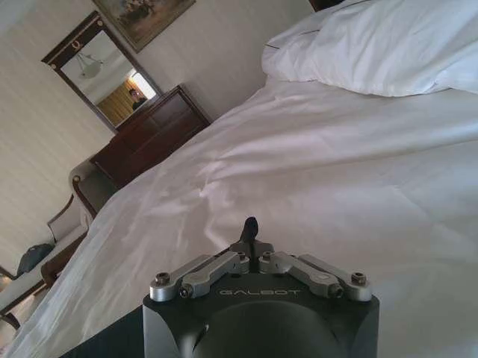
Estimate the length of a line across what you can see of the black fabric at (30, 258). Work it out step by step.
Real size ≈ 43.7 cm
Edges: (17, 272), (45, 244)
Size in the image = sqrt((45 - 17)^2 + (272 - 244)^2) = 40 px
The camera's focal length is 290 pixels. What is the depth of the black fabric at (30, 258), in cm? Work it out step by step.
Depth = focal length * real size / size in the image = 290 * 43.7 / 40 = 316.8 cm
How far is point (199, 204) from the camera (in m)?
0.62
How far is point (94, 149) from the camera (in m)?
3.31
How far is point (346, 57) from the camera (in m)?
0.52
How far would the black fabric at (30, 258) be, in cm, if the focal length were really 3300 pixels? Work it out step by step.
Depth = focal length * real size / size in the image = 3300 * 43.7 / 40 = 3605.2 cm
